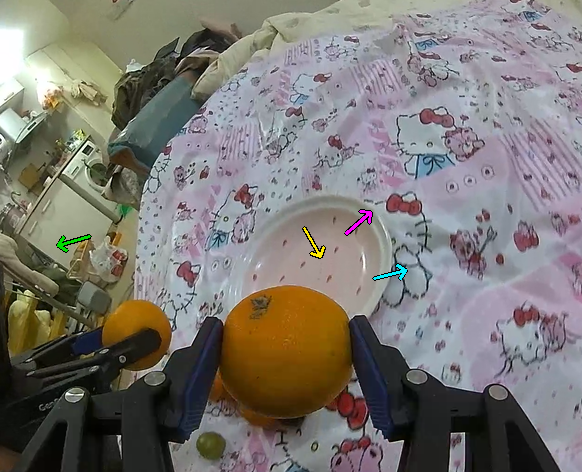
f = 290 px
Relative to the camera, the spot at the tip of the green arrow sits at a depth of 73.5 inches.
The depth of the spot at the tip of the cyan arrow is 10.2 inches.
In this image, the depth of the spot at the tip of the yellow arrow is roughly 13.3 inches.
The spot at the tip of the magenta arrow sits 12.0 inches from the camera.
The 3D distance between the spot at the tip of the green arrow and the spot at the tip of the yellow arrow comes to 99.3 inches.
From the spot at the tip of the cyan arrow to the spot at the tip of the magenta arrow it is 3.0 inches.
